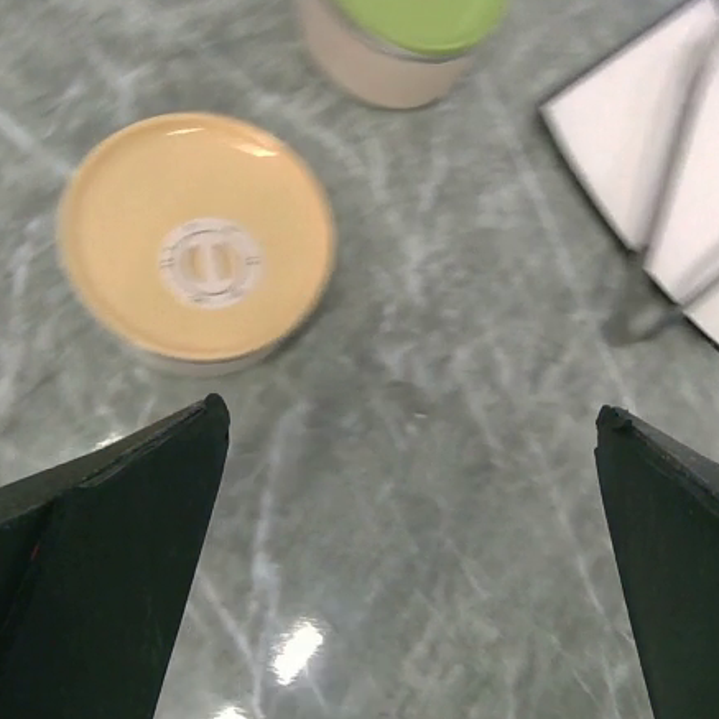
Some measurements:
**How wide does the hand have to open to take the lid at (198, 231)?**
11.6 centimeters

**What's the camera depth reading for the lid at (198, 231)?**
29.2 centimeters

